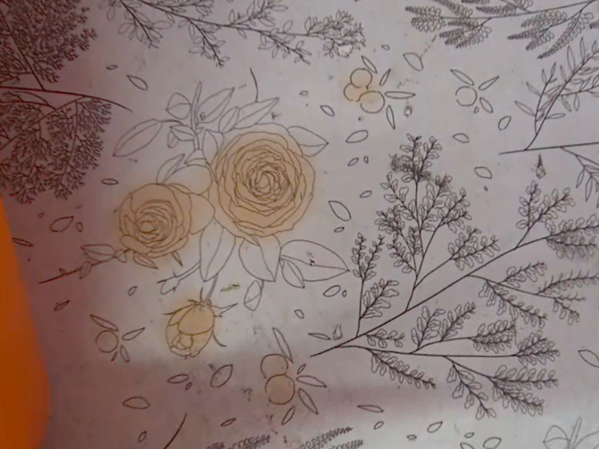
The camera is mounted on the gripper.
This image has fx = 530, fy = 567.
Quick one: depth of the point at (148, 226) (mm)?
~211 mm

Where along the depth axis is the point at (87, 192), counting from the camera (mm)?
~217 mm

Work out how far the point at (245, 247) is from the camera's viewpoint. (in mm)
~204 mm

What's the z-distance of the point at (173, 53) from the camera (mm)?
~225 mm

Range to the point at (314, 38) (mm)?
~219 mm

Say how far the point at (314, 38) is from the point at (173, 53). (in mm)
~54 mm

